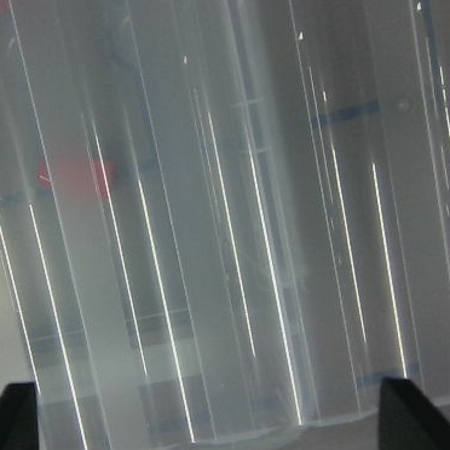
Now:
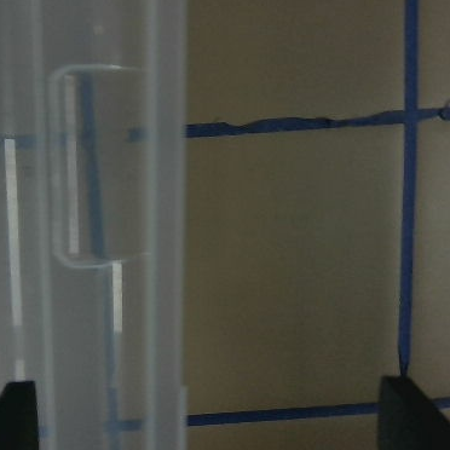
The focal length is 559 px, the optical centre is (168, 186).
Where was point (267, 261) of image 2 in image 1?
out of view
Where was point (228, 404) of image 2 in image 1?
out of view
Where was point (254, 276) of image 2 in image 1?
out of view
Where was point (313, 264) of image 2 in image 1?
out of view
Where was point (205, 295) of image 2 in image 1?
out of view
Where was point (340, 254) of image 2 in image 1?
out of view
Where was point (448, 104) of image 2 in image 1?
out of view
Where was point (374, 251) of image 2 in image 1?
out of view
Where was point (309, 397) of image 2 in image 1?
out of view
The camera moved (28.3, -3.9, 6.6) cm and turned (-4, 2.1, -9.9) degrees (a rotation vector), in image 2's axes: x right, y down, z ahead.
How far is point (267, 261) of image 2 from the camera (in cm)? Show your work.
Same point in image 1: out of view, so can't triangulate
Depth by eye ≈ 43.5 cm
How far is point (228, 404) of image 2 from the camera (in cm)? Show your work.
Same point in image 1: out of view, so can't triangulate
Depth by eye ≈ 45.8 cm
